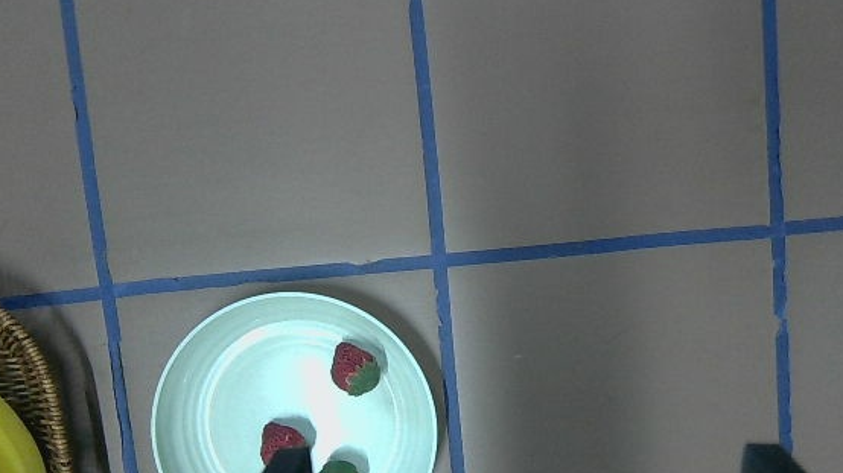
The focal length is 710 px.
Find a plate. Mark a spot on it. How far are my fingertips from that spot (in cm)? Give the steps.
Where the fingertips would meet: at (526, 466), depth ≈ 15.9 cm
Plate: at (251, 368), depth ≈ 50.7 cm
Ahead = object depth - fingertip depth = 50.7 - 15.9 = 34.8 cm
Right of the fingertips ≈ -17.1 cm
Down from the fingertips ≈ 1.5 cm
Total distance = sqrt(ahead^2 + right^2 + down^2) = sqrt(34.8^2 + (-17.1)^2 + 1.5^2) = 38.8 cm
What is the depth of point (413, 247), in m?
0.500
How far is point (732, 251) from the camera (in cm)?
49.9
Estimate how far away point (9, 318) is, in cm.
48.4
